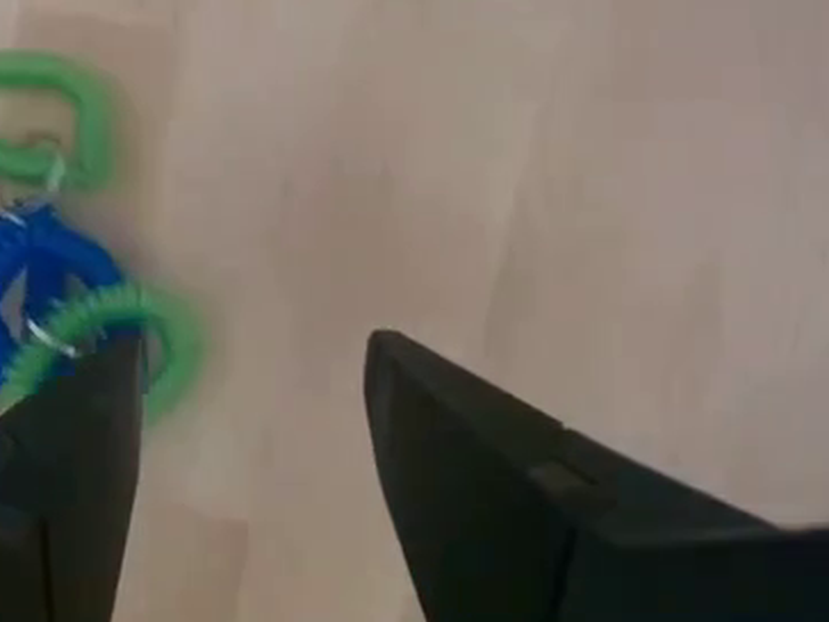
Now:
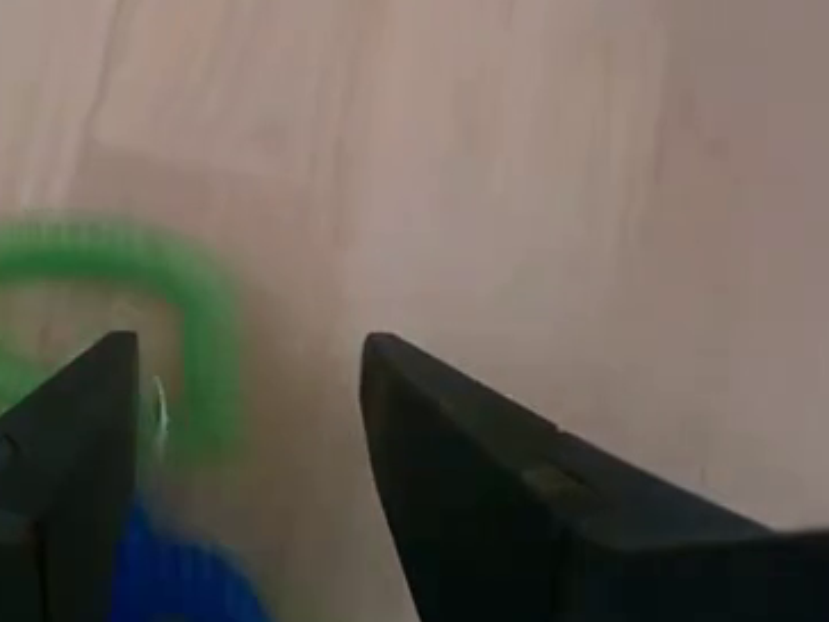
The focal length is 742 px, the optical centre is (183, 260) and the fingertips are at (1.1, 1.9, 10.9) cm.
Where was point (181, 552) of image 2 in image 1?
[73, 245]
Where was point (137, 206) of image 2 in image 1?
[54, 44]
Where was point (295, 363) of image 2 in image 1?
[145, 142]
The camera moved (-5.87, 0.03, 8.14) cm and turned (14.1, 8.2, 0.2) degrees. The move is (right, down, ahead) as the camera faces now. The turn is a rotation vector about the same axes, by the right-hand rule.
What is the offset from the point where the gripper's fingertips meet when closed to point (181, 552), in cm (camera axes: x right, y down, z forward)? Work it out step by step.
Same point in image 1: (73, 245)
Lens distortion: small
With the camera's turn undone = (73, 245) rotated by (-14.1, -8.2, -0.2) degrees = (-43, 434)
Parallax in x = -43 - 181 = -224 px
Pixels from centre = -43 - 183 = -226 px
Depth = (focal length * move right - pixels from centre * move ahead) / parallax = (742 * (-5.87) - (-226) * 8.14) / (-224) = (-4355.54 - (-1839.64)) / (-224) = -2515.9 / (-224) = 11.2 cm
Right of the camera = (x - centre x) * depth / focal length = (181 - 183) * 11.2 / 742 = 0.0 cm
Down from the camera = (y - centre y) * depth / focal length = (552 - 260) * 11.2 / 742 = 4.4 cm
From the fingertips = (right, down, depth) - fingertips = (0.0, 4.4, 11.2) - (1.1, 1.9, 10.9) = (-1.1, 2.5, 0.3) cm
Would the fingertips close on that exact spot? no
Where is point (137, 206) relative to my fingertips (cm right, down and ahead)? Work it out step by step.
Same point in image 1: (54, 44)
Lens distortion: small
With the camera's turn undone = (54, 44) rotated by (-14.1, -8.2, -0.2) degrees = (-52, 229)
Parallax in x = -52 - 137 = -189 px
Pixels from centre = -52 - 183 = -235 px
Depth = (focal length * move right - pixels from centre * move ahead) / parallax = (742 * (-5.87) - (-235) * 8.14) / (-189) = (-4355.54 - (-1912.9)) / (-189) = -2442.64 / (-189) = 12.9 cm
Right of the camera = (x - centre x) * depth / focal length = (137 - 183) * 12.9 / 742 = -0.8 cm
Down from the camera = (y - centre y) * depth / focal length = (206 - 260) * 12.9 / 742 = -0.9 cm
From the fingertips = (right, down, depth) - fingertips = (-0.8, -0.9, 12.9) - (1.1, 1.9, 10.9) = (-1.9, -2.8, 2.0) cm
Would the fingertips close on that exact spot? no
